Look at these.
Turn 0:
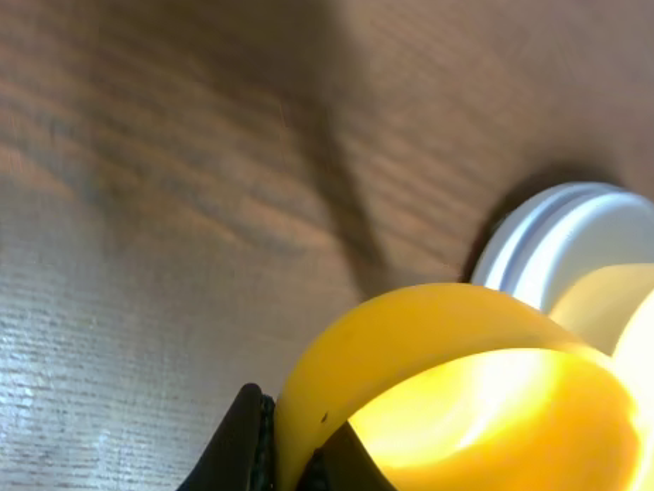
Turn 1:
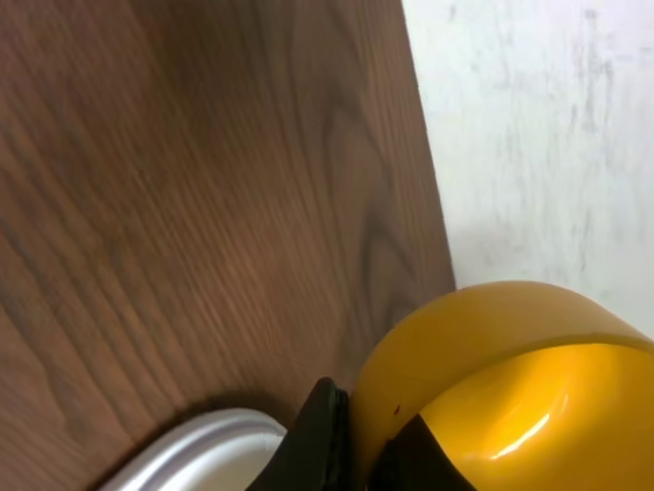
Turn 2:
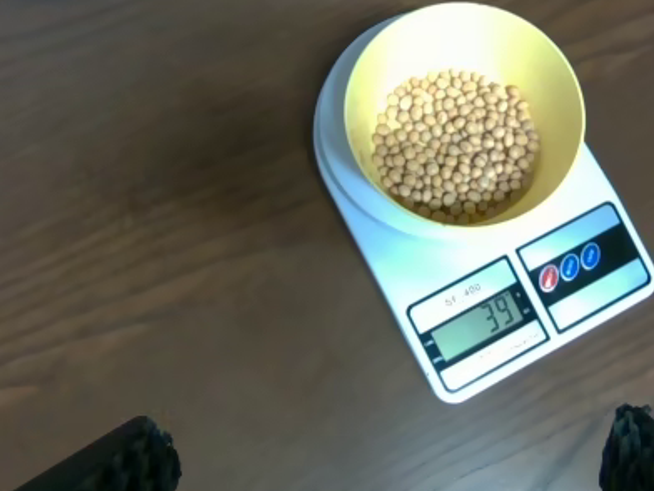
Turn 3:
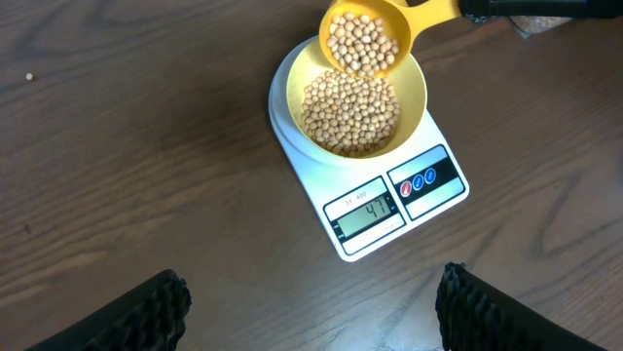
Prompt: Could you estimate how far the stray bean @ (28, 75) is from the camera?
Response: 0.343 m

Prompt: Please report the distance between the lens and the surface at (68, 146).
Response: 0.331 m

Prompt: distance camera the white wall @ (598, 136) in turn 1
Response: 0.306 m

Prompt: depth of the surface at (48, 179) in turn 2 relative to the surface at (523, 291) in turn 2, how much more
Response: 0.058 m

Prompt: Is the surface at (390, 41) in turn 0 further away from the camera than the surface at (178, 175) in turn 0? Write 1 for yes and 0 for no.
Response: 1

